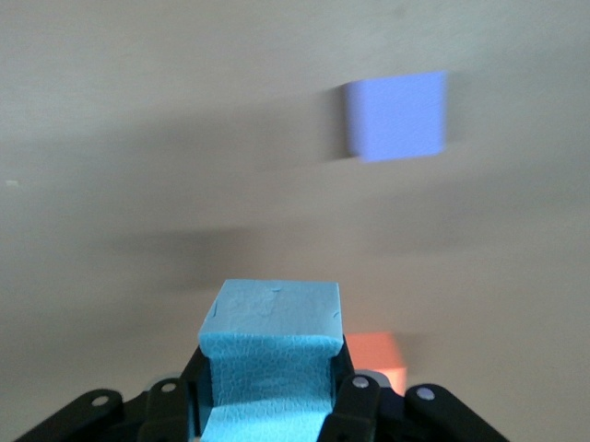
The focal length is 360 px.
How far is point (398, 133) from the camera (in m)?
0.267
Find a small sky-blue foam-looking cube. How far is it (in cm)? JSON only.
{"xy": [394, 112], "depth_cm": 26.2}
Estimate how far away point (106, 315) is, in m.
0.382
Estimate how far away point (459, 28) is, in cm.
29.4
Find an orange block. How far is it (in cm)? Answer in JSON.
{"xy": [373, 350], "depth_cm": 37.7}
